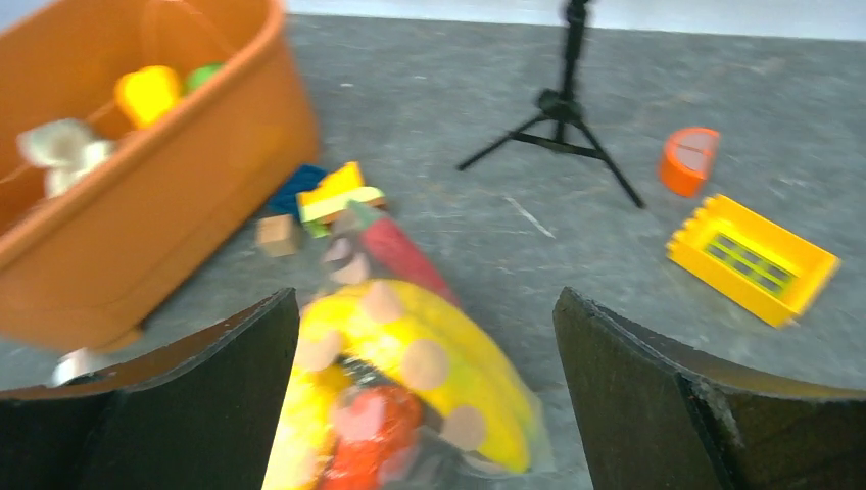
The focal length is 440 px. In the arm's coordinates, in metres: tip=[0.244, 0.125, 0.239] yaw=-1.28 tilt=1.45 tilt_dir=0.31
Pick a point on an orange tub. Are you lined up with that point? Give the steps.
Orange tub: pixel (103, 245)
Where the gripper would land if lowered vertically: (451, 369)
Offset right in the image ≈ -0.267 m
Offset up in the image ≈ 0.112 m
Image right, in the arm's axes = (cos(yaw), sin(yaw)) = (cos(-1.28), sin(-1.28)) = (0.287, -0.958)
Image up, in the arm's axes = (-sin(yaw), cos(yaw)) = (0.958, 0.287)
Move = offset right × image right + offset up × image up = -0.267 × (0.287, -0.958) + 0.112 × (0.958, 0.287) = (0.031, 0.288) m
Target = tip + move = (0.244, 0.125) + (0.031, 0.288) = (0.275, 0.413) m
Distance to move = √(0.031² + 0.288²) = 0.290 m
Lined up (within 0.02 m)? 0.290 ≥ 0.02, so no
